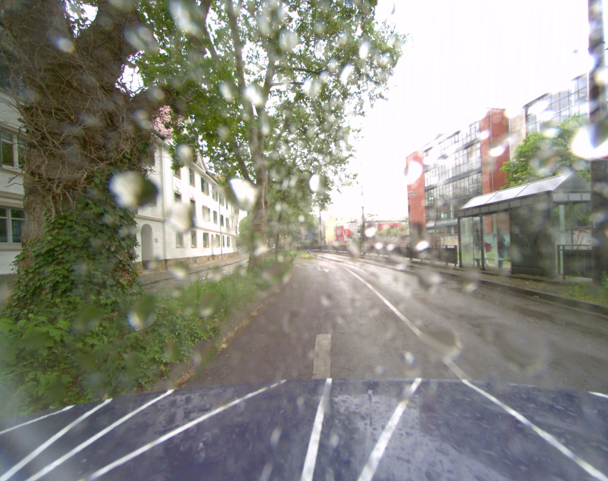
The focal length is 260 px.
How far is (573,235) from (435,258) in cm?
650

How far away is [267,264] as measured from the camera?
36.3ft

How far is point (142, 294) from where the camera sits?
3.87 metres

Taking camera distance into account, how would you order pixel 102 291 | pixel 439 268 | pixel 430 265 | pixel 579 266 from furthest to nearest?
1. pixel 430 265
2. pixel 439 268
3. pixel 579 266
4. pixel 102 291

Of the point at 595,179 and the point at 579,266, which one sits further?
the point at 595,179

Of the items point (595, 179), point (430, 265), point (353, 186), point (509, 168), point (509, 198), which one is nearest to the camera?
point (509, 198)

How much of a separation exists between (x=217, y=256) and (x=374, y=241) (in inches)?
1179

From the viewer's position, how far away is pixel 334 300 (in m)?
7.75

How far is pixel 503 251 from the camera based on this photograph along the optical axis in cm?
970

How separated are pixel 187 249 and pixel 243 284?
18.0 metres

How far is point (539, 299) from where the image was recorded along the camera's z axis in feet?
19.8

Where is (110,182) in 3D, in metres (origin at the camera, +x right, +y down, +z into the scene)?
(-2.34, -0.70, 3.51)

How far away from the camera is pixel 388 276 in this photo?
12.6 m

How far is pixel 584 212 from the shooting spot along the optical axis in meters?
22.5

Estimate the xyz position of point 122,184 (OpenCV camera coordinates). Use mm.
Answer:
(-2309, -710, 3672)

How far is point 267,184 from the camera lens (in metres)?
12.3

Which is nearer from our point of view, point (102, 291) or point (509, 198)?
point (102, 291)

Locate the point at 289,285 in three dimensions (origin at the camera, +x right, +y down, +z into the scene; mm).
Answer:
(-531, 1849, 10791)

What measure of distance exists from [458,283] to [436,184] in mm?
36750

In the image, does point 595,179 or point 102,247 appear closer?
point 102,247

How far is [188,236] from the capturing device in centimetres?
2537

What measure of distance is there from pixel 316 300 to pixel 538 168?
2791cm

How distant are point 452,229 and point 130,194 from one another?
42.2 metres
